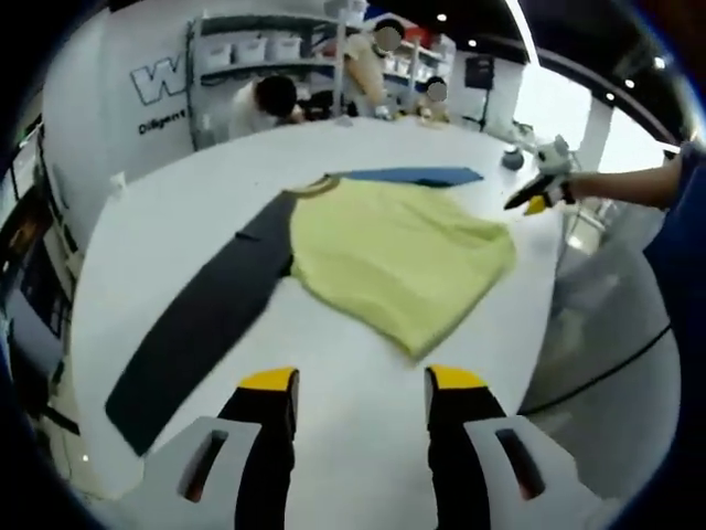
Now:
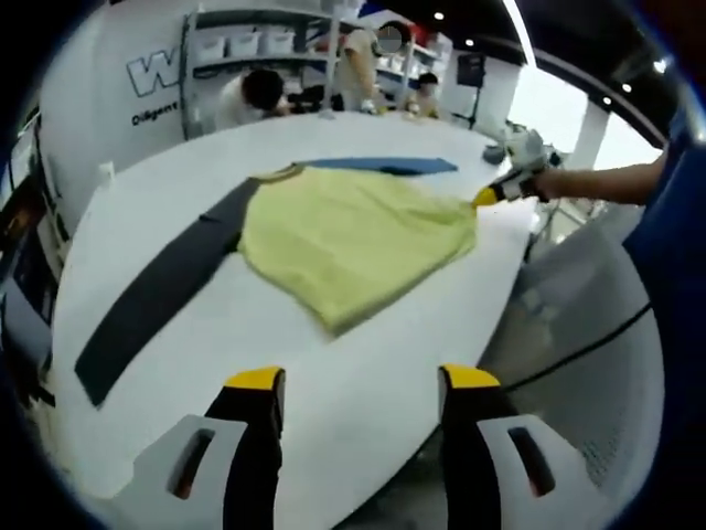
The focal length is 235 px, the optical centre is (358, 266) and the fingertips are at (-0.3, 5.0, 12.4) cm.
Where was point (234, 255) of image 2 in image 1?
[288, 279]
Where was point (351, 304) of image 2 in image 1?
[428, 329]
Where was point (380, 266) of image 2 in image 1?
[443, 288]
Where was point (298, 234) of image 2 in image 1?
[354, 255]
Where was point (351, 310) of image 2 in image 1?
[429, 336]
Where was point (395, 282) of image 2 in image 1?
[460, 303]
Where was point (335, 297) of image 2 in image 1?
[412, 323]
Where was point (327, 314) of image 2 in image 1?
[408, 341]
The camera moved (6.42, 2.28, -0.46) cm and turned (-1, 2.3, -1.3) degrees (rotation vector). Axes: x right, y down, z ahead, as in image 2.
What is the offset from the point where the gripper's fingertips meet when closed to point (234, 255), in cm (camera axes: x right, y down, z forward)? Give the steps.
Same point in image 1: (288, 279)
Lens distortion: too large to triangulate
Estimated depth: about 27.1 cm
Right of the camera: about -15.9 cm
Down from the camera: about -1.4 cm
Offset = (right, down, depth) - fingertips = (-15.9, -1.4, 27.1) - (-0.3, 5.0, 12.4) = (-15.6, -6.4, 14.7) cm
Between the fingers? no
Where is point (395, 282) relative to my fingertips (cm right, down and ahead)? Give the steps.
Same point in image 1: (460, 303)
Lens distortion: too large to triangulate
Estimated depth: about 25.9 cm
Right of the camera = (x - centre x) * depth / focal length = (395 - 358) * 25.9 / 235 = 4.1 cm
Down from the camera = (y - centre y) * depth / focal length = (282 - 266) * 25.9 / 235 = 1.8 cm
Offset = (right, down, depth) - fingertips = (4.1, 1.8, 25.9) - (-0.3, 5.0, 12.4) = (4.4, -3.2, 13.5) cm
Between the fingers? no
